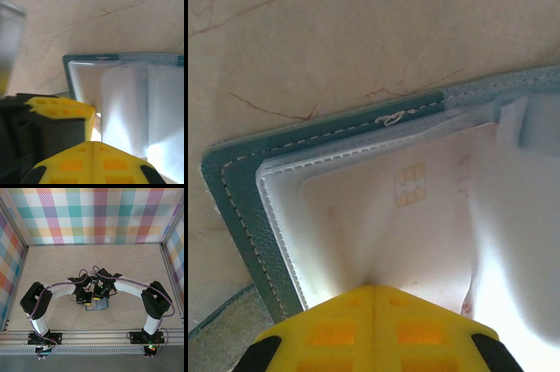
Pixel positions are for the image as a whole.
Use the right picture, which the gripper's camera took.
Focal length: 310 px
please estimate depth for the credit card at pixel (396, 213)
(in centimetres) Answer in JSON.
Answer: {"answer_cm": 8.3}
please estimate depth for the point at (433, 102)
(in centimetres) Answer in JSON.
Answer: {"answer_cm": 7.6}
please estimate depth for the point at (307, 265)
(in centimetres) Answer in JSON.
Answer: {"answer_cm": 8.1}
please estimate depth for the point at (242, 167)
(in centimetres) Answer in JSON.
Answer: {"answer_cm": 6.7}
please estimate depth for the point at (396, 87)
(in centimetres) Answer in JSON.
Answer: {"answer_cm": 7.3}
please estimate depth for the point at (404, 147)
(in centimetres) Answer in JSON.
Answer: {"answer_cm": 7.6}
